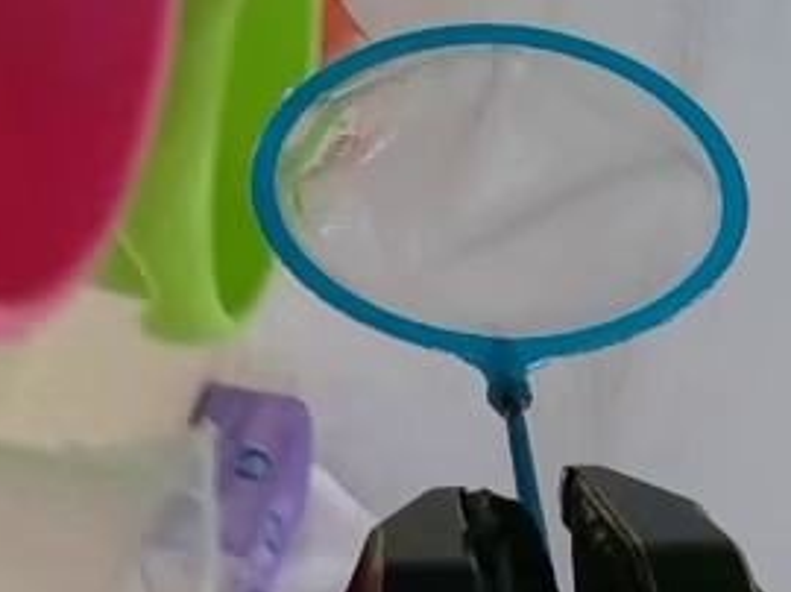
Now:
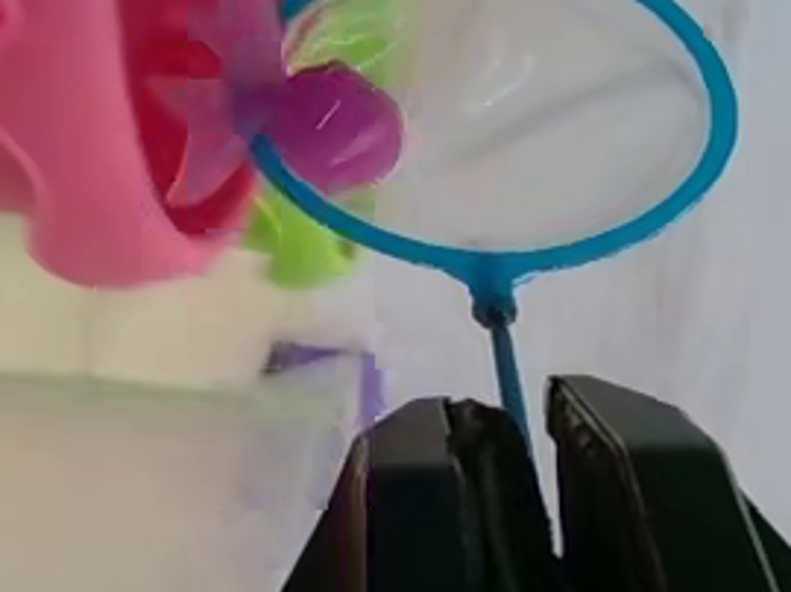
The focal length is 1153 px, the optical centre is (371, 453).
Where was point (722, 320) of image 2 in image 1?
hidden
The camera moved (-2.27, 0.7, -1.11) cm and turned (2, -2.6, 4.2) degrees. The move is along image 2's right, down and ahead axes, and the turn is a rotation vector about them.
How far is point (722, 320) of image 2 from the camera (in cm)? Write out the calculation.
Same point in image 1: hidden, so can't triangulate
Depth ≈ 74.5 cm
